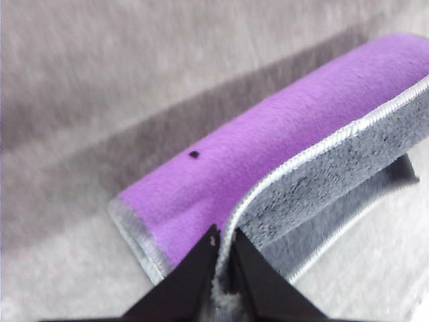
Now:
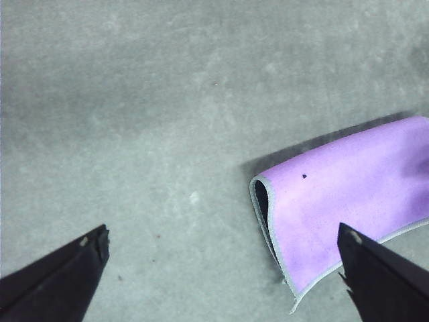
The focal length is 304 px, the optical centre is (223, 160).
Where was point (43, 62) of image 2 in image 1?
out of view
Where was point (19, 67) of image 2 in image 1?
out of view
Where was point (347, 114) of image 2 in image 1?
[288, 68]
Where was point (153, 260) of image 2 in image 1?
out of view
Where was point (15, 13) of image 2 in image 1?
out of view
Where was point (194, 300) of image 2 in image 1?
out of view
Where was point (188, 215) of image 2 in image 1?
out of view
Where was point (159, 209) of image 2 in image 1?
out of view
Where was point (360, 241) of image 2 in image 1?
on the gripper
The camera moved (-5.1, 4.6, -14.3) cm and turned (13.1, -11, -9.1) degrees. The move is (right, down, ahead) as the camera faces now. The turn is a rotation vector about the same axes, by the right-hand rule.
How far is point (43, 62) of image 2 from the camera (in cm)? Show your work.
In image 1: out of view, so can't triangulate
Depth ≈ 22.6 cm
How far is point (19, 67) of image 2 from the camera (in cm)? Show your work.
In image 1: out of view, so can't triangulate
Depth ≈ 22.0 cm
